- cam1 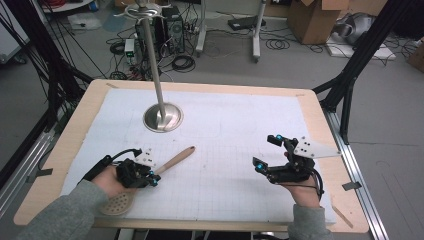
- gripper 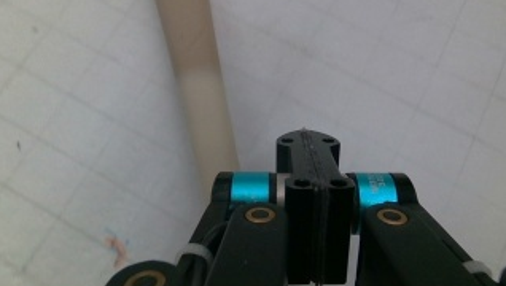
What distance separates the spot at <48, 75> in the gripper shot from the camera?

~13.6 cm.

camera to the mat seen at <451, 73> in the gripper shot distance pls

~13.2 cm.

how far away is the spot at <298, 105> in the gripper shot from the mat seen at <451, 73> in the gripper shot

~6.3 cm.

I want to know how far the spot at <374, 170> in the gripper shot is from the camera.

~12.4 cm.

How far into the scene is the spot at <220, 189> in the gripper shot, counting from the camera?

~8.3 cm.

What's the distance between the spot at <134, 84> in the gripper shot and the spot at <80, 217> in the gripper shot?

~5.2 cm.

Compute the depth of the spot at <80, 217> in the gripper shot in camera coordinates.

~12.3 cm.

